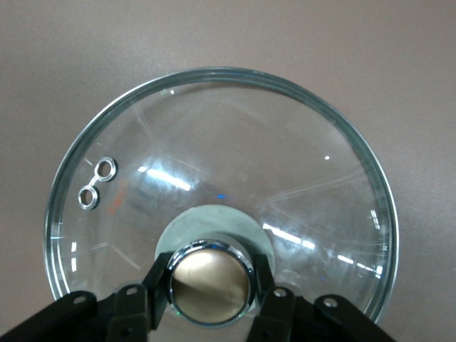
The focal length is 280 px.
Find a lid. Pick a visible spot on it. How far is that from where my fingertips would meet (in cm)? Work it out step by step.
Where the fingertips would meet: at (212, 278), depth ≈ 16.4 cm
Lid: at (236, 140), depth ≈ 18.9 cm
Ahead = object depth - fingertip depth = 18.9 - 16.4 = 2.5 cm
Right of the fingertips ≈ 1.5 cm
Down from the fingertips ≈ -8.5 cm
Distance = sqrt(ahead^2 + right^2 + down^2) = sqrt(2.5^2 + 1.5^2 + (-8.5)^2) = 9.0 cm
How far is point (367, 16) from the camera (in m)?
0.183
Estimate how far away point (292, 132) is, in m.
0.185
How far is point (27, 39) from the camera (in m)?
0.213
